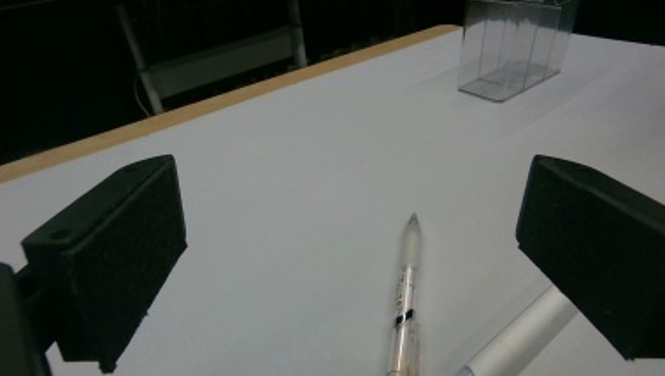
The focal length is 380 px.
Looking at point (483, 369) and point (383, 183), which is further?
point (383, 183)

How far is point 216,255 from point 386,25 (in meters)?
2.820

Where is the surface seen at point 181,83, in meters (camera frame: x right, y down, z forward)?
(-0.695, -0.481, 1.736)

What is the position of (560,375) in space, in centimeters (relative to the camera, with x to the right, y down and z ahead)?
(10.9, 9.0, 18.3)

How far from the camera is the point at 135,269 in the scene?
0.073m

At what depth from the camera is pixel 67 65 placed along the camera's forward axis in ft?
5.149

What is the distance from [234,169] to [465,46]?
0.290 m

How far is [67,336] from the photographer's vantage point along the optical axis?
6.3cm

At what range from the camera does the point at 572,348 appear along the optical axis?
0.193 meters

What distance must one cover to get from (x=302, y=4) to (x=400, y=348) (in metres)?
2.490

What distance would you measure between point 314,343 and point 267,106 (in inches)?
13.10

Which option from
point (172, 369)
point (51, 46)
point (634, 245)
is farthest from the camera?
point (51, 46)

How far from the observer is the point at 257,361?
20.2 centimetres

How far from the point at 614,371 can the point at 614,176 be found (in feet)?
0.576

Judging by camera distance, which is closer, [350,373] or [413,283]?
[350,373]

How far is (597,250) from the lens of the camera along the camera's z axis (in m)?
0.073

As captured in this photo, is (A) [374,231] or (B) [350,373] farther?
(A) [374,231]

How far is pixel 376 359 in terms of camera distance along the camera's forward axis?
0.197 m

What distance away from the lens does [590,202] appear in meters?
0.073

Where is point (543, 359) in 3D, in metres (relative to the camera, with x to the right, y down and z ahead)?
(0.105, 0.085, 0.190)

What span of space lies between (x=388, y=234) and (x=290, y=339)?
102mm

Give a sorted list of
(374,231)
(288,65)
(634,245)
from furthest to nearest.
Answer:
1. (288,65)
2. (374,231)
3. (634,245)

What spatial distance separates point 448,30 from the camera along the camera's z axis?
2.352 feet
